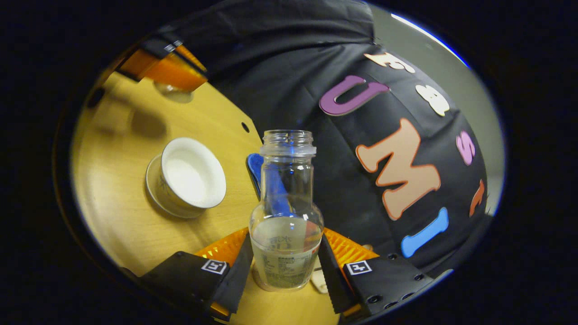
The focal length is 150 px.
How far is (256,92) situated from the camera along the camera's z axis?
777 mm

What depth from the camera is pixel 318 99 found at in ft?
2.125

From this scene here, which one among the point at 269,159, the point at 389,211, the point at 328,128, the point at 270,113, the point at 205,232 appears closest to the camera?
the point at 269,159

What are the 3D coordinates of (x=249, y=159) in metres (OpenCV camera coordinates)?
(-0.120, -0.024, 0.415)

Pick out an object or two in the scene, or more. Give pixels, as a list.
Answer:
- lid (174, 91)
- clear water bottle (286, 216)
- teacup (187, 178)

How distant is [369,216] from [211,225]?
1.717 ft

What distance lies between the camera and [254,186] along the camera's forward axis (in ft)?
1.284

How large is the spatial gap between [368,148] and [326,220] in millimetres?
364

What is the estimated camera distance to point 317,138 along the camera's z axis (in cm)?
60.2

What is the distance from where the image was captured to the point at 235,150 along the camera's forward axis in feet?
1.339

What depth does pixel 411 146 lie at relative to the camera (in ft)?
1.432

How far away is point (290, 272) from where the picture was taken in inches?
3.57

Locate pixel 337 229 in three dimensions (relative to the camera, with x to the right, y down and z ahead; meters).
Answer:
(0.189, 0.281, 0.500)

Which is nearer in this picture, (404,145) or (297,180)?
(297,180)

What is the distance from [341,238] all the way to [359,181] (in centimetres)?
44.9

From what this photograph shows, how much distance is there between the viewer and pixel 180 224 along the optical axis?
0.129 meters

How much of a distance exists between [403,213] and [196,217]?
651mm

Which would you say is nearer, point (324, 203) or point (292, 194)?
point (292, 194)
